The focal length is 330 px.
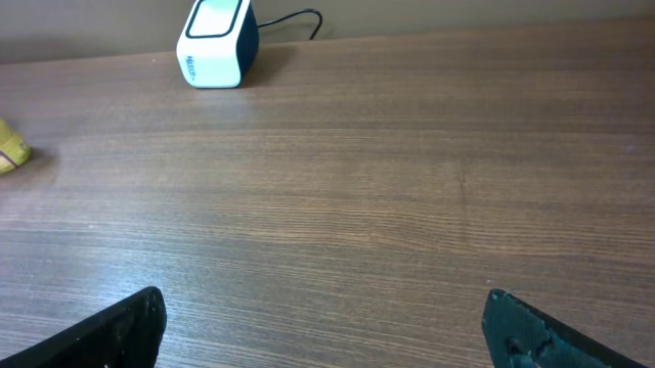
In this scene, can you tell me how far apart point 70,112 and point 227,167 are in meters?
0.312

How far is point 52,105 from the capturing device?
0.506 metres

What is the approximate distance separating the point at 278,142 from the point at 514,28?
15.40 inches

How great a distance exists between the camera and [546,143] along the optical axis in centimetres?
31.7

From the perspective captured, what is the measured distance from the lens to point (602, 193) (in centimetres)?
27.0

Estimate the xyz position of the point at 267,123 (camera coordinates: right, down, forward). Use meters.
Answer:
(-0.068, -0.072, 0.400)

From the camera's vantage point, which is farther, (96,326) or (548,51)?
(548,51)

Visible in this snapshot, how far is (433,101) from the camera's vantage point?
0.385m

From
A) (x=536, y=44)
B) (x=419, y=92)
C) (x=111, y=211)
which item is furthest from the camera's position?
(x=536, y=44)

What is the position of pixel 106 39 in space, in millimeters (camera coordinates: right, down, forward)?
(-404, -268, 611)

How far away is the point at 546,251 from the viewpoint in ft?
0.798

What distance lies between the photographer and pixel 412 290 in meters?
0.237

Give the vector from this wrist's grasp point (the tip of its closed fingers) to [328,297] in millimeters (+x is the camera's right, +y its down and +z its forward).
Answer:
(3, 49, 147)

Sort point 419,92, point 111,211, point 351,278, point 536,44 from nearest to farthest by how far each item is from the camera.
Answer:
1. point 351,278
2. point 111,211
3. point 419,92
4. point 536,44

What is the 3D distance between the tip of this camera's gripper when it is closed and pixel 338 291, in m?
0.156

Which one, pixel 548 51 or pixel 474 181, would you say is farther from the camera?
pixel 548 51

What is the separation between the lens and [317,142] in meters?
0.362

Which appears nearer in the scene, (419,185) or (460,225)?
(460,225)

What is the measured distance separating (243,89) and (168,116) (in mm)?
105

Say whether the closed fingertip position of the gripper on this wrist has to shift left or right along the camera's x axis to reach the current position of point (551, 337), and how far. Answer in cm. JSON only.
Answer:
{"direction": "right", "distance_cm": 4.7}

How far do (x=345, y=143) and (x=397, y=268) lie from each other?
0.153 m

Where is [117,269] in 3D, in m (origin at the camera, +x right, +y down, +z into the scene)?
(-0.178, 0.074, 0.282)

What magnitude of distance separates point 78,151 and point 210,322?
1.038 feet

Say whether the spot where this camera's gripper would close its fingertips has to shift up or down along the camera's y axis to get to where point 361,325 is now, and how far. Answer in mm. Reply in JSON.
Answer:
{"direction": "down", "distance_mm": 62}

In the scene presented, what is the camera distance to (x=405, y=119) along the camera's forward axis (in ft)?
1.213

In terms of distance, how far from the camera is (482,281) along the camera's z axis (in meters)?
0.235

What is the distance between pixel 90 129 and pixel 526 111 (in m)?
0.540
